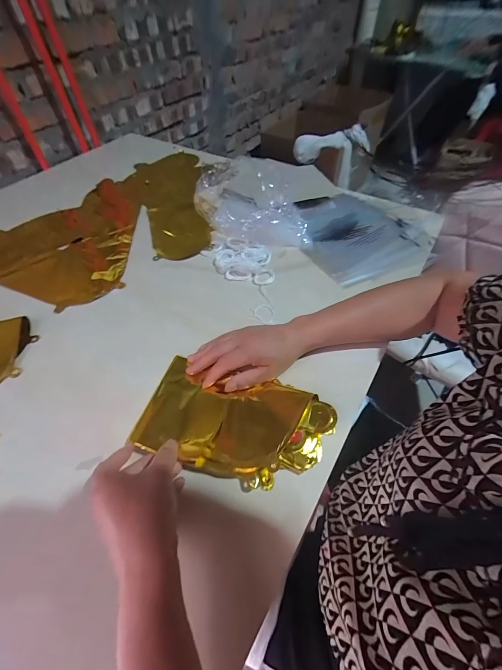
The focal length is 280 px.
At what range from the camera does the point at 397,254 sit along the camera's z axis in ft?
1.73

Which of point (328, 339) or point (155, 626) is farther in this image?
point (328, 339)

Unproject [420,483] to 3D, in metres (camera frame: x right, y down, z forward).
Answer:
(0.148, 0.131, 0.248)

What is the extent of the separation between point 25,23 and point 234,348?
988 millimetres

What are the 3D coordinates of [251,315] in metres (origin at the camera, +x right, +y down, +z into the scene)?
(-0.001, -0.032, 0.448)

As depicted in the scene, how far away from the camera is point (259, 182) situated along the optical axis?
558 mm

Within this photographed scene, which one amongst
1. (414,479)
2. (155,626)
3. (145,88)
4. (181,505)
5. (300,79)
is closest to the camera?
(155,626)

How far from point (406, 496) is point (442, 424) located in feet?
0.24

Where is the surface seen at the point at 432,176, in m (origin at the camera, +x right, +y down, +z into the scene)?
(1.375, -1.210, 2.116)

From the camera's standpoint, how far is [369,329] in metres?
0.38

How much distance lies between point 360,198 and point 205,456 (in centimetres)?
64.3

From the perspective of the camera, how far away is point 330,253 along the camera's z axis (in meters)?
0.53

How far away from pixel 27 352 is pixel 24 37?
33.67 inches

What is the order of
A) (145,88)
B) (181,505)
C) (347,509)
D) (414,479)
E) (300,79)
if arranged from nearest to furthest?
(414,479) < (181,505) < (347,509) < (145,88) < (300,79)

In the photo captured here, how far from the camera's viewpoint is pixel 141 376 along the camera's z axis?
0.42m

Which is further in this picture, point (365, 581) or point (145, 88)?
point (145, 88)

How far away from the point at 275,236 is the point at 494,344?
0.38m

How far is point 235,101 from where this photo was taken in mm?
1413

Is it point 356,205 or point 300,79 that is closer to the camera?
point 356,205

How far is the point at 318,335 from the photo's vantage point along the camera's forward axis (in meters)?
0.38

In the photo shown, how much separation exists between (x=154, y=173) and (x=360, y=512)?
94.8 cm

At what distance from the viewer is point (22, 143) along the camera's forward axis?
781mm

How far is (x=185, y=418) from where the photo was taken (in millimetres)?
339
